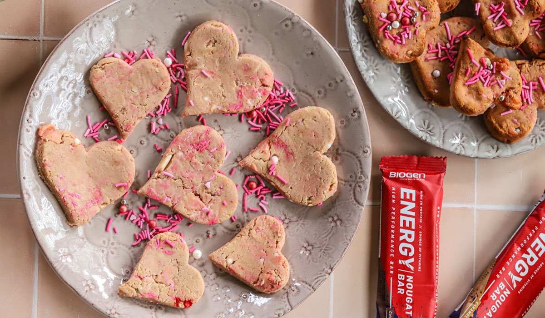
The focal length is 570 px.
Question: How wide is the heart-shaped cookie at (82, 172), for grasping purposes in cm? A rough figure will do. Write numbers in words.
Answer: seven centimetres

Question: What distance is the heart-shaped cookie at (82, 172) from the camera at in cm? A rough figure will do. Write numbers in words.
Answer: forty centimetres

